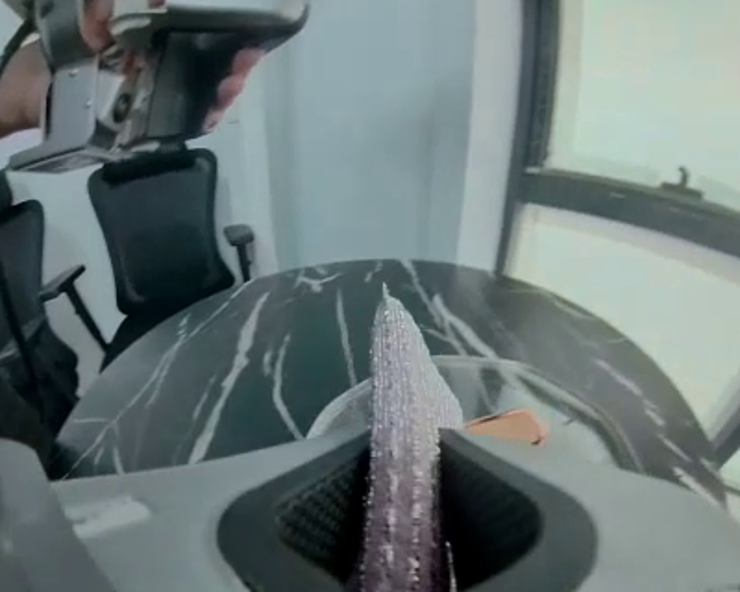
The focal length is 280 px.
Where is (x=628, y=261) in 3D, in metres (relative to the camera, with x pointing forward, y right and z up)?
(0.573, 0.712, 0.093)

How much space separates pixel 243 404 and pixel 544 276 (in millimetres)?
878

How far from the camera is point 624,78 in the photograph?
16.31 inches

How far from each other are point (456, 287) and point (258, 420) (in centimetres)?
39.4

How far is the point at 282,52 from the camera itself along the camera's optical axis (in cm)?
84.1

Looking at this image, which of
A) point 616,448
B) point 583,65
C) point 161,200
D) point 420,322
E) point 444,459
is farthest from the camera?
point 161,200

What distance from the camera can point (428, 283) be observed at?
0.527m

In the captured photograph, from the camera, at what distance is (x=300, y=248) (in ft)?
3.808

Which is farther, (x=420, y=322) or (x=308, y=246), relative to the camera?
(x=308, y=246)

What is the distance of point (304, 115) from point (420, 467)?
1058 millimetres

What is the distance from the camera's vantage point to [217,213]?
1.040 metres

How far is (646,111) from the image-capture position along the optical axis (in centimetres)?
41.0

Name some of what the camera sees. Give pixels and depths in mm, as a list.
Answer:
- lid (546, 393): 263 mm

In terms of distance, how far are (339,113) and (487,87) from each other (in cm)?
44.6

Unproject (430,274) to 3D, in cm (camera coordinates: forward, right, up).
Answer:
(56.7, 12.4, 4.4)

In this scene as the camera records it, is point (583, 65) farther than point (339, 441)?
Yes

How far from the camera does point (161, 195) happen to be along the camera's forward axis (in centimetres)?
89.9

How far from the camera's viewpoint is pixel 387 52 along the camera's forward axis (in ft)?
1.805
